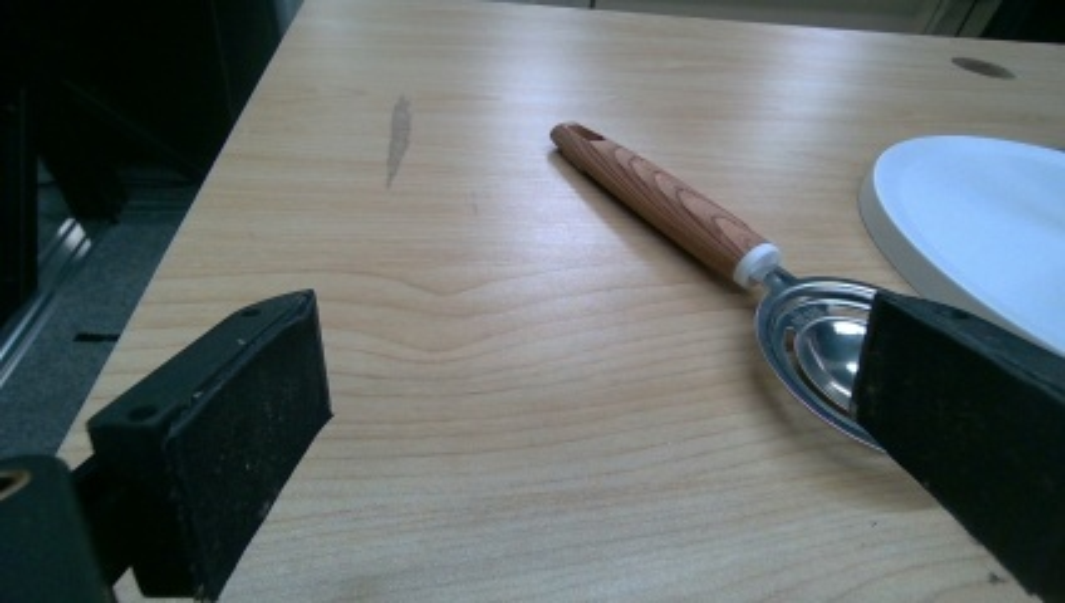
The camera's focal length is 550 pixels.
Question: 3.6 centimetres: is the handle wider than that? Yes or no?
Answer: no

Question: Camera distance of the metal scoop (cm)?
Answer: 17.3 centimetres

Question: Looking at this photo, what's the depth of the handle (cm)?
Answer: 19.8 centimetres

